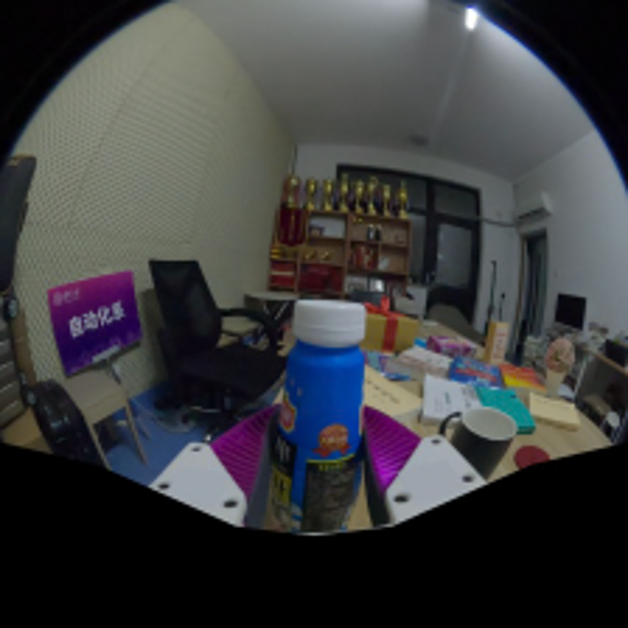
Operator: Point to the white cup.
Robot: x=483, y=435
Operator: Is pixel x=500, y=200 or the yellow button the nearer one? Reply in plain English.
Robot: I can't spot any yellow button.
